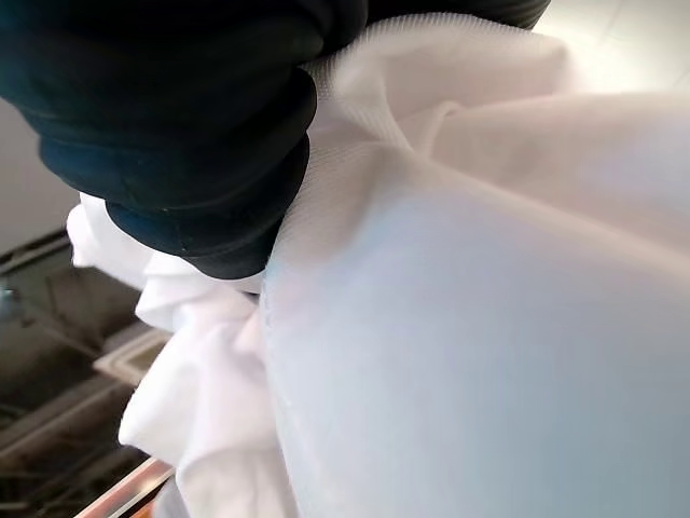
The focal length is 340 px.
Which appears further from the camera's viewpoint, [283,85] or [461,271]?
[461,271]

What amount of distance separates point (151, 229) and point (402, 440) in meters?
0.066

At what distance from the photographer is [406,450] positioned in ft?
0.232

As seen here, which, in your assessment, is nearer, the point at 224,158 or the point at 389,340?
the point at 224,158

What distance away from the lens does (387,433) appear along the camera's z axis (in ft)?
0.241

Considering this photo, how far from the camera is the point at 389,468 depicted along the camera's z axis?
7.2 cm

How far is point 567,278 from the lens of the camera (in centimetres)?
7.2

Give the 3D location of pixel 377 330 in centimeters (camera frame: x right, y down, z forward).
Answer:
(1.1, 1.3, 7.9)

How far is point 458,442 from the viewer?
68mm

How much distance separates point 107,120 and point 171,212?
0.018 m

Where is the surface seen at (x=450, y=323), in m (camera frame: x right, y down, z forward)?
(0.026, 0.011, 0.075)

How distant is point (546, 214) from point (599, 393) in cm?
3.9

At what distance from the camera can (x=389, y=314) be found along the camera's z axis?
79 millimetres

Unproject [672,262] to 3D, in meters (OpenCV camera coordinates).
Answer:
(0.071, -0.003, 0.070)

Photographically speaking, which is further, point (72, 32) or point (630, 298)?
point (630, 298)

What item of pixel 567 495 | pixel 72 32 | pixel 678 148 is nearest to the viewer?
pixel 72 32

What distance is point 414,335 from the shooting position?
77 millimetres

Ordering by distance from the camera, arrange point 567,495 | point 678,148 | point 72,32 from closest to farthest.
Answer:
1. point 72,32
2. point 567,495
3. point 678,148

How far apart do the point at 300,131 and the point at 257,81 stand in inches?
0.50

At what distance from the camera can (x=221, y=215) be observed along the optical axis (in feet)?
0.209

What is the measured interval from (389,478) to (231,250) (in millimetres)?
58

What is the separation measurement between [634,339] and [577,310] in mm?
11

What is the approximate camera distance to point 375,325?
7.9 cm
